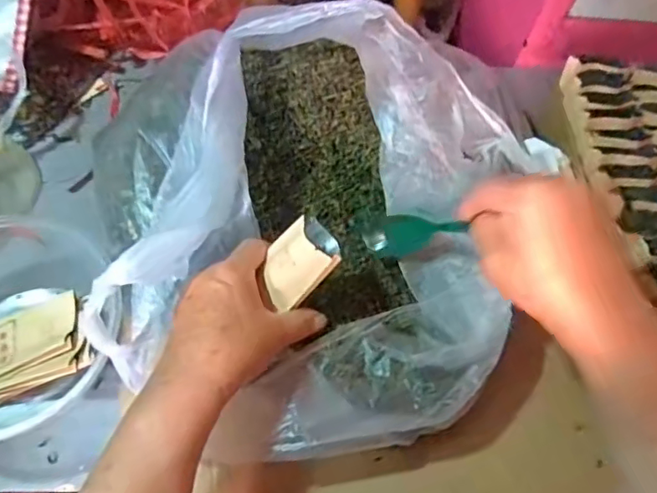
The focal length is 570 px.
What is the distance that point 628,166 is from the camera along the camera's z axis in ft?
1.59

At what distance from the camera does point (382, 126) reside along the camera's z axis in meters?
0.48

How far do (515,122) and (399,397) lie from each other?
281mm

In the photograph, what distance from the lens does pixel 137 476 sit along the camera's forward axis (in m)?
0.28

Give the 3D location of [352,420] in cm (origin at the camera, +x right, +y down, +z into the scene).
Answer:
(1.7, 12.2, 39.7)

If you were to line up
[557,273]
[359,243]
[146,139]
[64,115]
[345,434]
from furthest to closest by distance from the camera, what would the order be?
[64,115], [359,243], [146,139], [345,434], [557,273]

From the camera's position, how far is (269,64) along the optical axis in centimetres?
55.7

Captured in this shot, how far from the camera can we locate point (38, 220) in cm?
51.0

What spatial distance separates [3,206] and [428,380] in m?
0.41

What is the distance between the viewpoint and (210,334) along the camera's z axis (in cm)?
34.1

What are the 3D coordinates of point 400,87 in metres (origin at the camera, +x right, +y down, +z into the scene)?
(0.052, -0.116, 0.416)

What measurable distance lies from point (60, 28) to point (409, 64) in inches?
13.95

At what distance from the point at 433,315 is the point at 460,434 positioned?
0.301 ft

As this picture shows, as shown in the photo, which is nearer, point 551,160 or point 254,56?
point 551,160

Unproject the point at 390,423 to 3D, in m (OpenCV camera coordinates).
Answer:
(0.043, 0.125, 0.399)

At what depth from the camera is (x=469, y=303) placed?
0.44 meters

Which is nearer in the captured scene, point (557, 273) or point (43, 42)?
point (557, 273)

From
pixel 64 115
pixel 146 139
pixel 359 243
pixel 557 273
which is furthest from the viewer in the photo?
pixel 64 115

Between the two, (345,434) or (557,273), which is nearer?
(557,273)

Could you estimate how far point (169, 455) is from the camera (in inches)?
11.61

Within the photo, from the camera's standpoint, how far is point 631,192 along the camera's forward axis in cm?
46.2

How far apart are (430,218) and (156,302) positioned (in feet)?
0.73

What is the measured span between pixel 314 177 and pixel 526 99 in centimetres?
31.5
